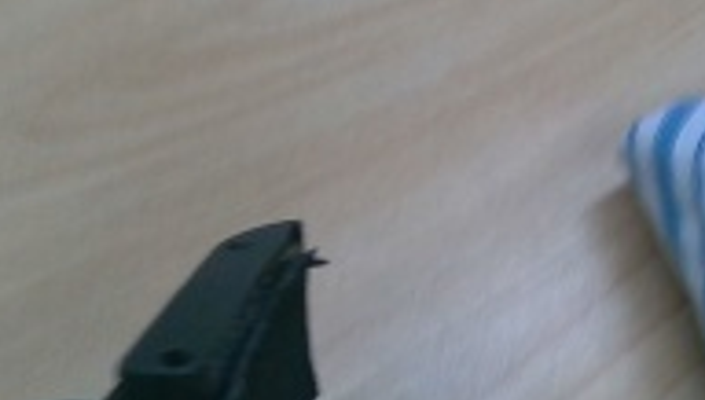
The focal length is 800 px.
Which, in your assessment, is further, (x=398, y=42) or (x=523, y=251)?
(x=398, y=42)

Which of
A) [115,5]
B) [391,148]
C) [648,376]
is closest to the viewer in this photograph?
[648,376]

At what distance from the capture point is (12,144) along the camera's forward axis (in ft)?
0.57

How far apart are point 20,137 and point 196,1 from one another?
48 mm

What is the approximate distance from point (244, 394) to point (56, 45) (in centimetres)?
13.2

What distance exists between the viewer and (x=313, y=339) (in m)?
0.15

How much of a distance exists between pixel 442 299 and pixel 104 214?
0.07 metres

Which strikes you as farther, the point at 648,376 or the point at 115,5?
the point at 115,5

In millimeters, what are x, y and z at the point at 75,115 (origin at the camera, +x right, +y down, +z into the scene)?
(-57, -17, 175)

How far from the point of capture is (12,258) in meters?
0.16

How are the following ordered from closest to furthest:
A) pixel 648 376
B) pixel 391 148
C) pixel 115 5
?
pixel 648 376 → pixel 391 148 → pixel 115 5

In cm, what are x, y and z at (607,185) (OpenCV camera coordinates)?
(5.3, -0.3, 16.2)

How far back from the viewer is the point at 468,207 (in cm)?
16.1

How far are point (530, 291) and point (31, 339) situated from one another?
9.3 centimetres

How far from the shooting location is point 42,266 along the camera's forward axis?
0.16m

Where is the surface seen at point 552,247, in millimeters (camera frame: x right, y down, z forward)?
(40, 10, 156)

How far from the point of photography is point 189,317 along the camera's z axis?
0.263 feet

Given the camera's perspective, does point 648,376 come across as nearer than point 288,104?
Yes

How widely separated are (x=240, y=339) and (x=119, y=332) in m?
0.08

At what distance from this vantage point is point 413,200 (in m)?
0.16

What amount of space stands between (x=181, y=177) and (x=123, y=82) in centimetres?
2.8

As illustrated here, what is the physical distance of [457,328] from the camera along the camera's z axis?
0.15 meters

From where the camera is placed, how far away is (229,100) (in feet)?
0.58
